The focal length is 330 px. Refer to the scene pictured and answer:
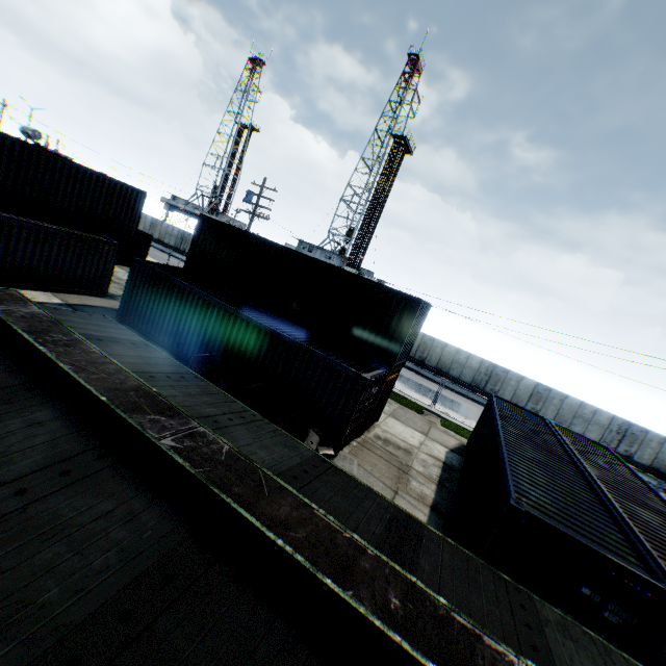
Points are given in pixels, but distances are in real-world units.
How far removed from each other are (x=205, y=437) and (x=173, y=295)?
506 inches

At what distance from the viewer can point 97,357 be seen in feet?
12.1

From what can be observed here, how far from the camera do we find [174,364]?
16.5 ft

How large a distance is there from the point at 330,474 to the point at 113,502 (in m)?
2.16

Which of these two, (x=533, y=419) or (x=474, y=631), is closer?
(x=474, y=631)

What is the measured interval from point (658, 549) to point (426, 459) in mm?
7564

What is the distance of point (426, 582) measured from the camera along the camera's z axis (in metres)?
2.70

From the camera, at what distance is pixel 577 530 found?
6.37 meters

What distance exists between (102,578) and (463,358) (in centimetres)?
3416

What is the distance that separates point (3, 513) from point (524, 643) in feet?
12.2

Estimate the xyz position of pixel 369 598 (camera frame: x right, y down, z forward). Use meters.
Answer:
(0.24, 1.70, 2.12)

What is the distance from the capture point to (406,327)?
12.9 metres

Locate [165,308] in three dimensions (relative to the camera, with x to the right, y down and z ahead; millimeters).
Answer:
(-7241, -1060, 14438)

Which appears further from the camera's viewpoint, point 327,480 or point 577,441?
point 577,441

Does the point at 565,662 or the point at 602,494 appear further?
the point at 602,494

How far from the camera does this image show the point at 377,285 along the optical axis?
43.9ft

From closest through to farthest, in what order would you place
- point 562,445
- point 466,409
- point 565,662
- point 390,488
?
1. point 565,662
2. point 390,488
3. point 562,445
4. point 466,409

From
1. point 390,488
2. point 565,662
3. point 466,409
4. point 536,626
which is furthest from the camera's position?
point 466,409

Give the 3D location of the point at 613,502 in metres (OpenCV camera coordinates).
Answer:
(7.03, 4.24, 8.35)

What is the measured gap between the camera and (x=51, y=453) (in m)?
2.53

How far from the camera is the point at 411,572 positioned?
8.96ft

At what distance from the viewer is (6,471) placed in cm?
229

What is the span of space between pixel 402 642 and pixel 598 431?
3546cm
